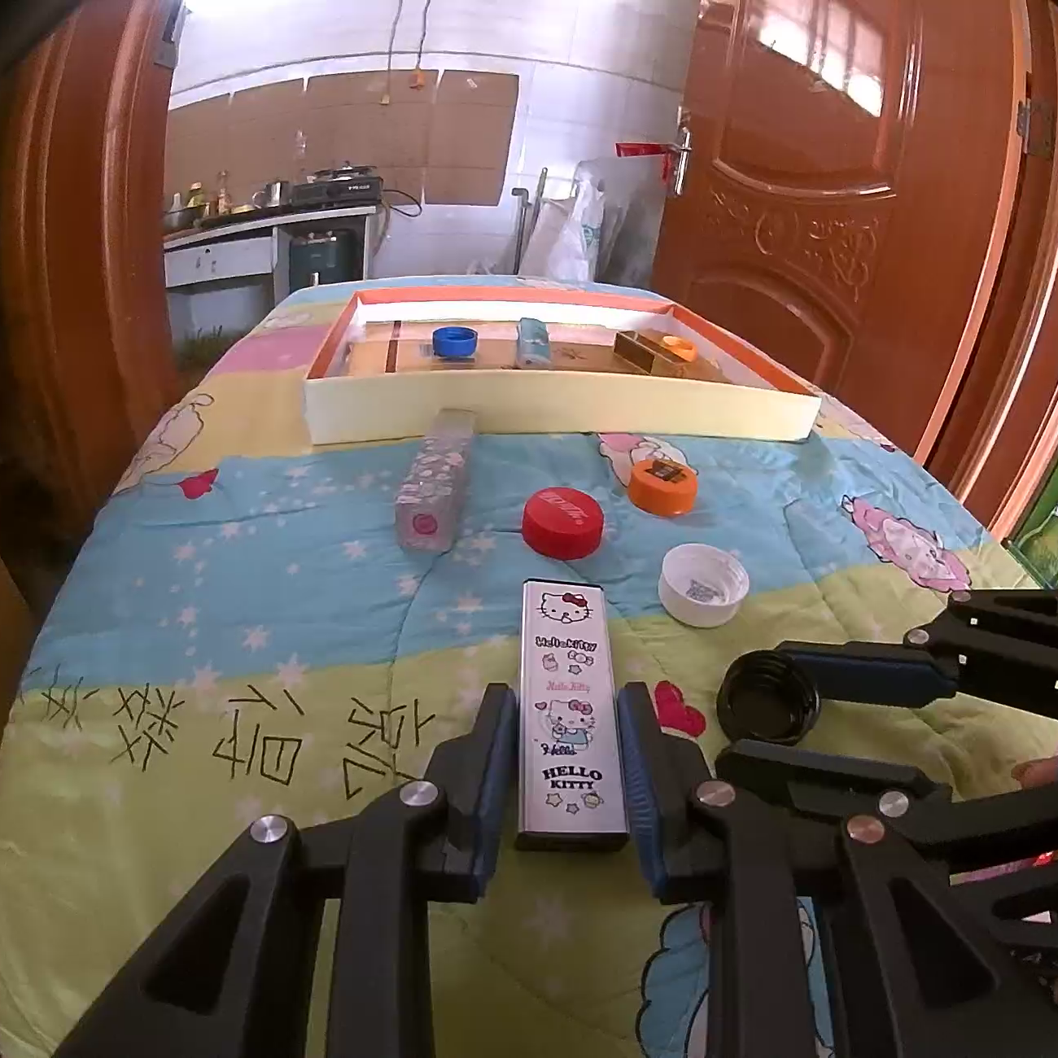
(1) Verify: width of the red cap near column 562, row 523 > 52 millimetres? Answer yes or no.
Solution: No
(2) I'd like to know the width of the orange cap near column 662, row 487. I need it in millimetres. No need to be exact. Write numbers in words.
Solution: Twenty-nine millimetres
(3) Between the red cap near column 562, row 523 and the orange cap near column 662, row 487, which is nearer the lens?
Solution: The red cap
